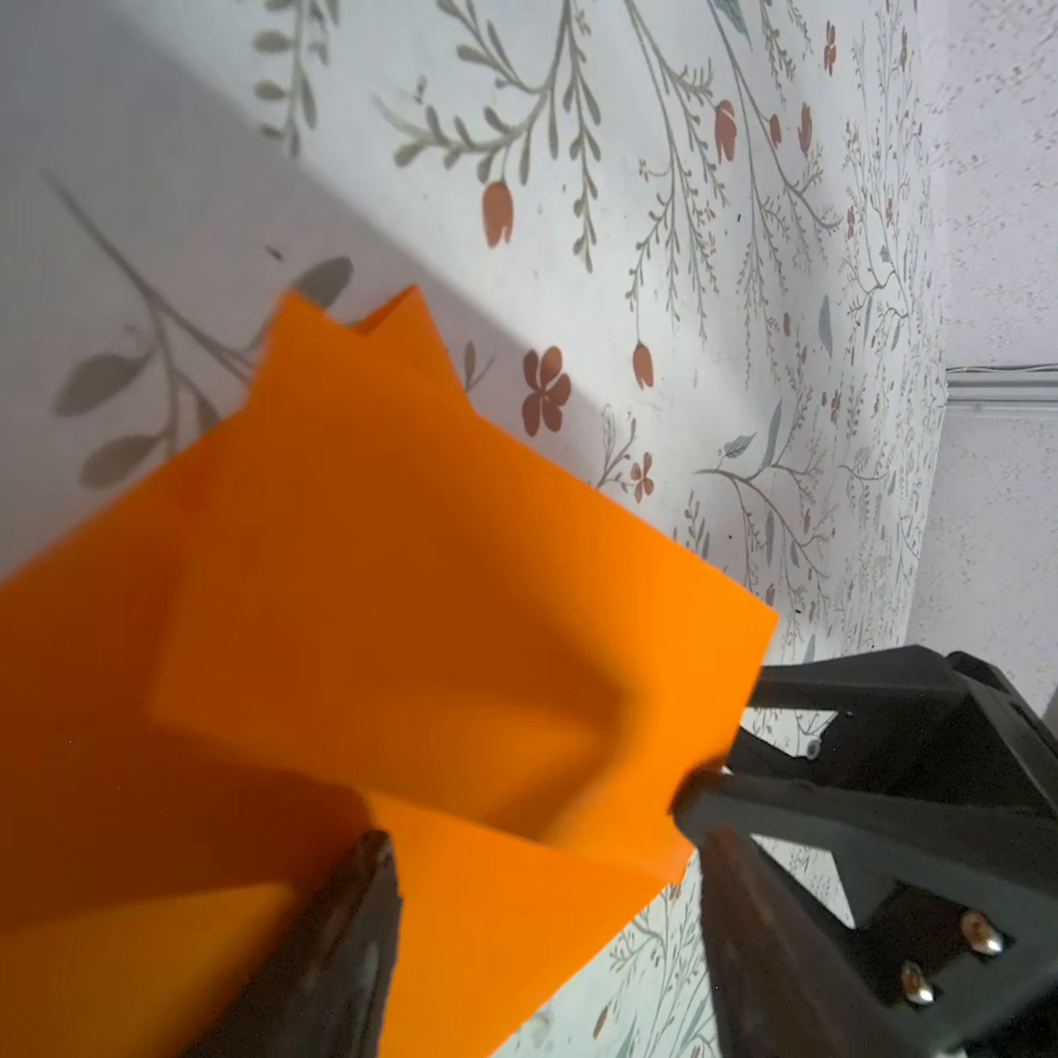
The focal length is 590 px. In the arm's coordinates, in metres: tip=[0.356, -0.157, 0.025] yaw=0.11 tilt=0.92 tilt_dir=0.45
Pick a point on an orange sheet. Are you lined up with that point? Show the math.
Orange sheet: at (43, 865)
Where the gripper would land if lowered vertically: (478, 821)
Error right in the picture ≈ -0.055 m
Error up in the picture ≈ 0.022 m, ignoring height (the point only appears below the landing spot because of the viewpoint)
Picture right, in the arm's axes = (cos(yaw), sin(yaw)) = (cos(0.11), sin(0.11)) = (0.994, 0.110)
Picture up, in the arm's axes = (-sin(yaw), cos(yaw)) = (-0.110, 0.994)
Move = error right × picture right + error up × picture up = -0.055 × (0.994, 0.110) + 0.022 × (-0.110, 0.994) = (-0.057, 0.016) m
Goal = tip + move = (0.356, -0.157) + (-0.057, 0.016) = (0.299, -0.141) m
Length of the move = √((-0.057)² + 0.016²) = 0.059 m
Lined up (within 0.02 m)? 0.059 ≥ 0.02, so no
